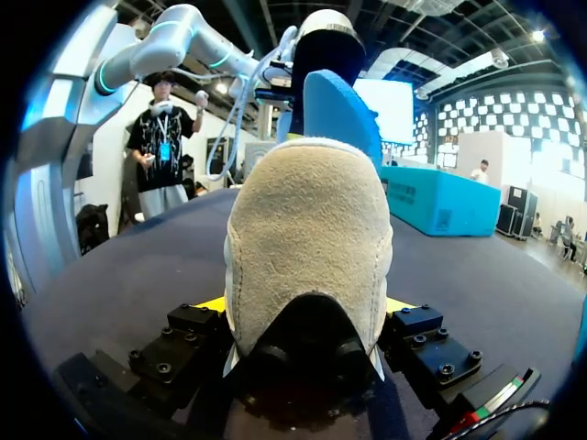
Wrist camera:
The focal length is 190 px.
[request] In this image, which is closer: the point at (421, 154) or the point at (263, 243)?
[reply] the point at (263, 243)
[request] Please determine whether the point at (404, 313) is closer to the camera than the point at (406, 127). True or false?
[reply] true
[request] Need depth of the point at (426, 92) from the camera. Measure in m.
[reply] 4.03 m
